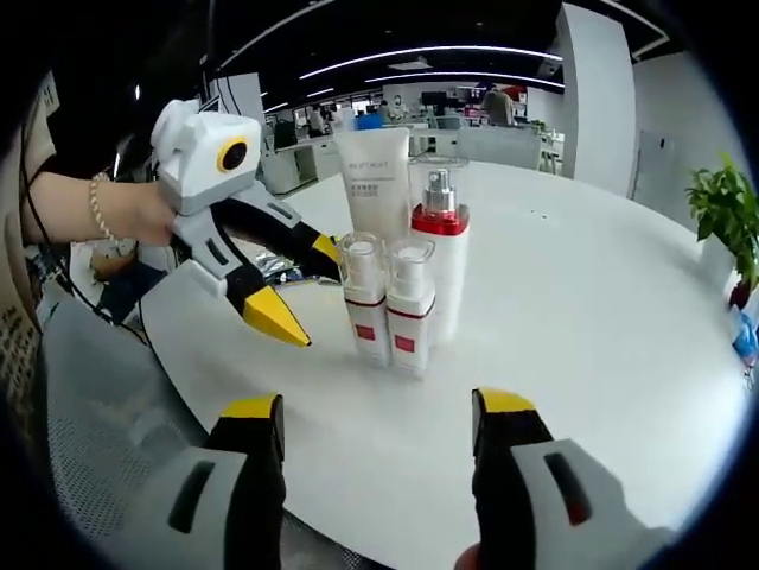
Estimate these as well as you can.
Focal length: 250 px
Measured across, the white bottle at (412, 285) comes to 3 centimetres.
In the comparison between the red square label at (404, 343) and the white bottle at (412, 285), the closer to the camera is the white bottle.
The straight-line distance between the white tube at (372, 154) and the red square label at (404, 343) is 14 centimetres.
